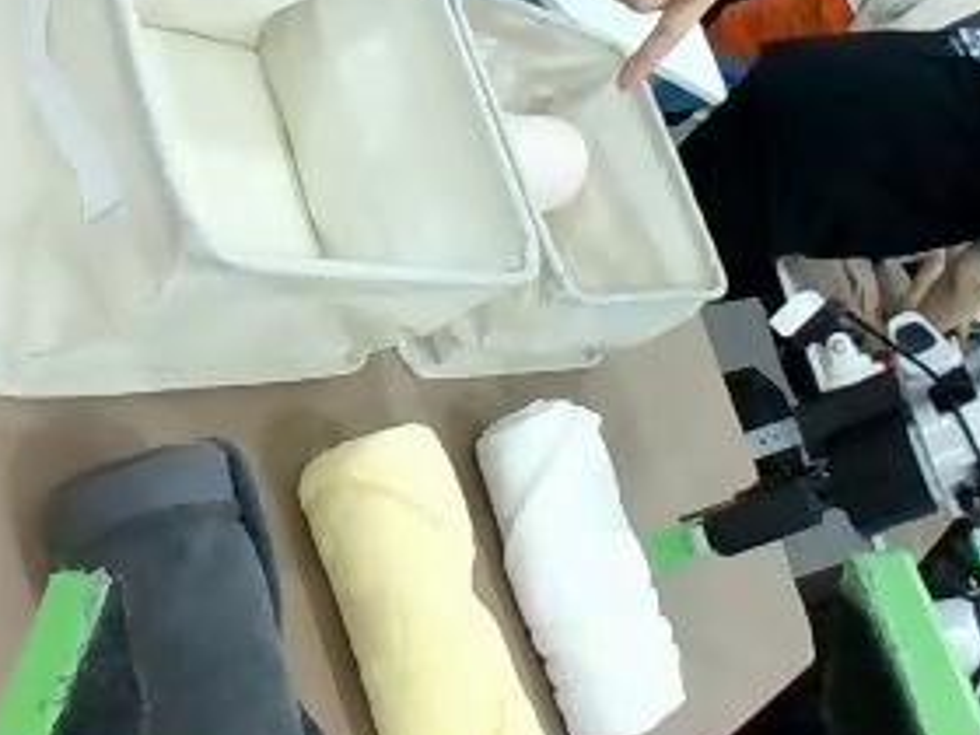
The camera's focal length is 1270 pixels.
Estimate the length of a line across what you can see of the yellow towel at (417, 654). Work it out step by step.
Physical size ≈ 7.0 cm
Edge pixels: (362, 674), (497, 626)
Apparent size = √((497 - 362)² + (674 - 626)²) = 143 px
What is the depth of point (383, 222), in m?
0.702
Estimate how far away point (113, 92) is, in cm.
46.1
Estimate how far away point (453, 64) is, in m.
0.697
